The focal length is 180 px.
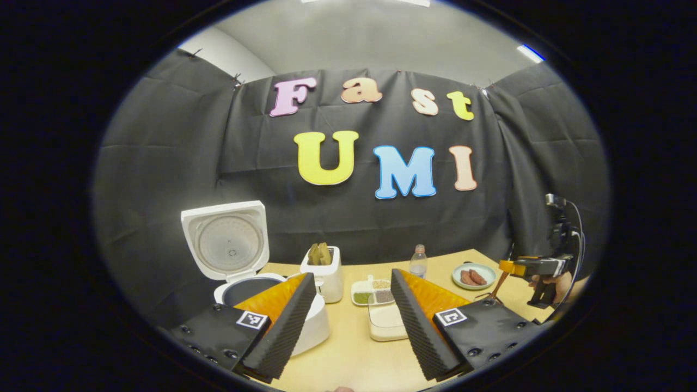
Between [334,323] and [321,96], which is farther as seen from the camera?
[321,96]

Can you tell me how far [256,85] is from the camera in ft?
2.806

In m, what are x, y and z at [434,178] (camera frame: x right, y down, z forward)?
(0.488, -0.138, 0.923)

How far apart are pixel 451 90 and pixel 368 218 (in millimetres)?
1205

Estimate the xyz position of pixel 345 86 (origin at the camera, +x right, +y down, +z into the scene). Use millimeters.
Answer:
(-32, -807, 877)

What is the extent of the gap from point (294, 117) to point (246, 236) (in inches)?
31.91

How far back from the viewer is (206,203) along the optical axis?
0.759 m

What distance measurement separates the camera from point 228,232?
40.2 centimetres

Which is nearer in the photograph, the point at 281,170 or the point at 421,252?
the point at 421,252

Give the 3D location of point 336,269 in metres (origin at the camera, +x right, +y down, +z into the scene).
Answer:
(-0.050, 0.277, 0.559)

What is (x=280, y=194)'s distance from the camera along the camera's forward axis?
0.918 metres

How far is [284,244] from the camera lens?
94.2 centimetres

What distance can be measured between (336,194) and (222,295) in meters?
0.766

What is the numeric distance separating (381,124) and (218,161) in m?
1.044

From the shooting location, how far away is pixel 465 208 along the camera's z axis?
36.60 inches

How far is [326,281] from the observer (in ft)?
1.747

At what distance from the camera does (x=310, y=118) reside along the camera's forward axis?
2.947 feet

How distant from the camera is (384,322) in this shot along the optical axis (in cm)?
40.3

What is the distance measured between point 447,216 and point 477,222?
269 millimetres

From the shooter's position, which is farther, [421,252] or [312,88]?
[312,88]

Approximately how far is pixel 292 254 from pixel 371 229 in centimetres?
50.0
